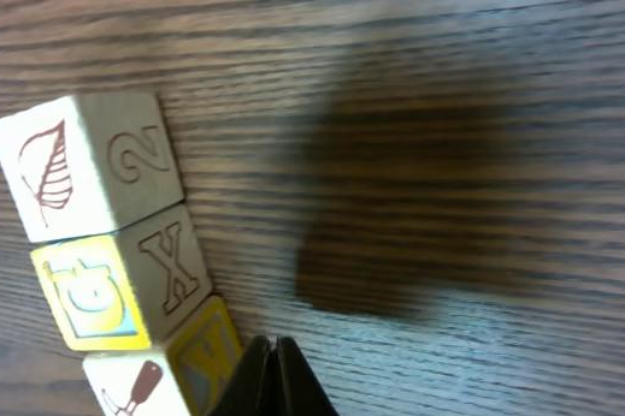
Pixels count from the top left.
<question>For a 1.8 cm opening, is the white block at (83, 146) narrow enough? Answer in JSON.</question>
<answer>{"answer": false}</answer>
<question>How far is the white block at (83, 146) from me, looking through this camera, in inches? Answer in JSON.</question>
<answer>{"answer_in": 3.2}</answer>
